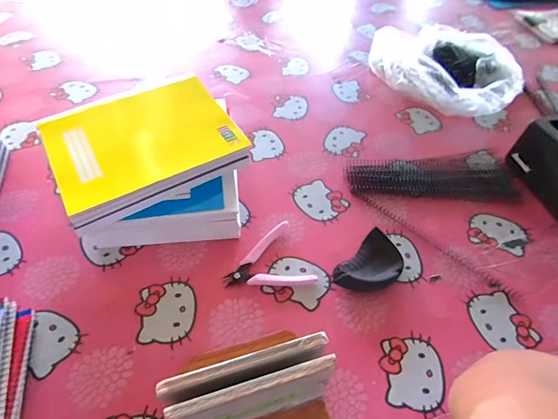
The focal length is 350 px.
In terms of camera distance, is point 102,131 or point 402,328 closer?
point 402,328

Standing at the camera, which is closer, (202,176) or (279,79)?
(202,176)

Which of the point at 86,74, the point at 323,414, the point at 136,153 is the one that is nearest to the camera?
the point at 323,414

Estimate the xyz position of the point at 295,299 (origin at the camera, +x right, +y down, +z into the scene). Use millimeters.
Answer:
(22, 118, 462)

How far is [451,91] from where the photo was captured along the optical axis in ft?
2.25

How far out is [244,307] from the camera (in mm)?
453

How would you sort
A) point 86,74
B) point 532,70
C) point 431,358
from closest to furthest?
1. point 431,358
2. point 86,74
3. point 532,70

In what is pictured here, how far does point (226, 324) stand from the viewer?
440 mm

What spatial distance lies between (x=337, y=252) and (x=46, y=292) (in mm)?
391

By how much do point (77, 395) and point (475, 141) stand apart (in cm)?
74.0

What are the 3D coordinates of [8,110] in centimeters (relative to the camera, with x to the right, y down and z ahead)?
(-51.5, -18.8, 67.2)

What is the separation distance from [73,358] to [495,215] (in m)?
0.62

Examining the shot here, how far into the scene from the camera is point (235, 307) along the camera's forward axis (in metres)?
0.45

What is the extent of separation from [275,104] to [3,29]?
2.401 feet

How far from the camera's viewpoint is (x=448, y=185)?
0.59m

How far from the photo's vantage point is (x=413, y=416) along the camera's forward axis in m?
0.39

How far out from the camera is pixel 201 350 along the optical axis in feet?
1.38

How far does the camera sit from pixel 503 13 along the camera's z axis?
1017mm

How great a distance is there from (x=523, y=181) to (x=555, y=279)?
0.17 meters

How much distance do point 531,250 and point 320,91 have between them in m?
0.48

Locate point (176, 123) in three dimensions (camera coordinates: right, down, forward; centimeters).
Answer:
(-15.2, -12.7, 52.4)

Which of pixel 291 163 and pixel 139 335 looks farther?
pixel 291 163

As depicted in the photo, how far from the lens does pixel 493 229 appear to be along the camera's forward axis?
541 mm
